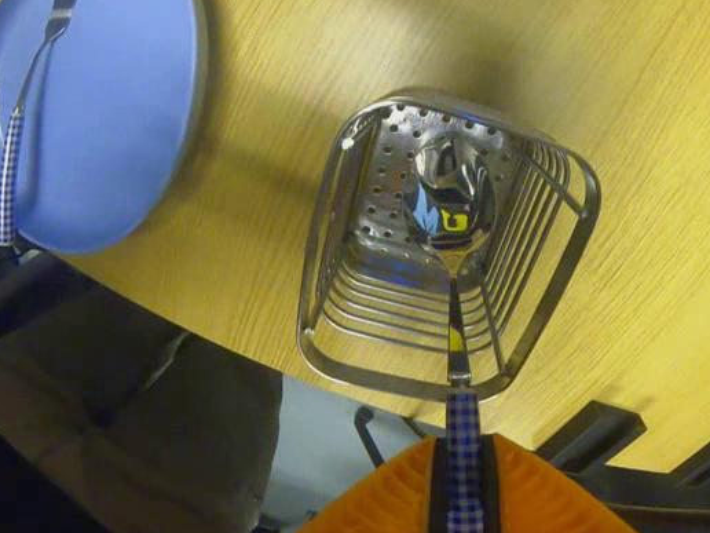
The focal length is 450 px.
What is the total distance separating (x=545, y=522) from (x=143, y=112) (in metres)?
0.261

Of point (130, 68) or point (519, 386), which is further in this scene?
point (519, 386)

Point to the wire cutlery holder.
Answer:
(347, 207)

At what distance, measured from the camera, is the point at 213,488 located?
346mm

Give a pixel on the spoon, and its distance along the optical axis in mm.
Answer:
(450, 193), 184 mm

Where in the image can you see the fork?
(37, 68)

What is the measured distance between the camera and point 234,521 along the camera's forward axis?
0.333m

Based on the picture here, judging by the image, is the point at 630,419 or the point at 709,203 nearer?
the point at 709,203

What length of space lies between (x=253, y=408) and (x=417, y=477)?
0.415m

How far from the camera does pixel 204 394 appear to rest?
44.7 centimetres

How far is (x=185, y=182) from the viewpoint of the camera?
0.237m

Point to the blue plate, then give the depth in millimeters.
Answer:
(121, 97), 211 millimeters

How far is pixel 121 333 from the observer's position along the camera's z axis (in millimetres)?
473

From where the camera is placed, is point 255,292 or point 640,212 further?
point 255,292

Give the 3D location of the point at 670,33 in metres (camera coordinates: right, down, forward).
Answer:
(0.147, -0.137, 0.155)

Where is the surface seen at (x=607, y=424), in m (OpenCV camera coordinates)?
(0.163, 0.125, 0.252)

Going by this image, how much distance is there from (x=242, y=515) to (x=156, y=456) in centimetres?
9.9

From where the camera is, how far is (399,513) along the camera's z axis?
0.093 metres

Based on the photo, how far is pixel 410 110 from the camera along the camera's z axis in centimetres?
19.0

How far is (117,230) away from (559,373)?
11.22 inches

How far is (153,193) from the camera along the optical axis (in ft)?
0.746
